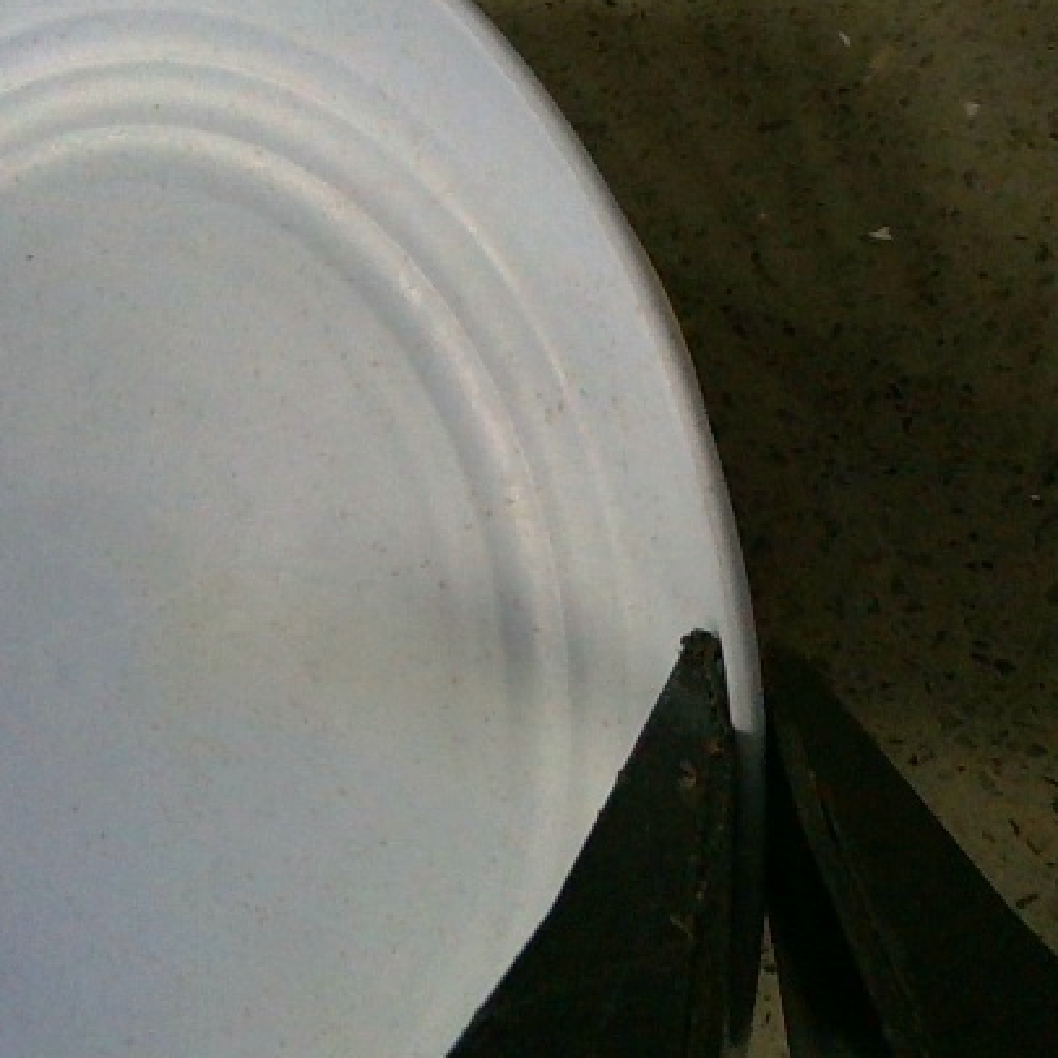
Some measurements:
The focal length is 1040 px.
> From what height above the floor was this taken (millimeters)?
153 mm
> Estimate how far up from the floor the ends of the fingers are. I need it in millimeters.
54 mm
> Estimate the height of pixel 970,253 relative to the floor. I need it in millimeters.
0 mm
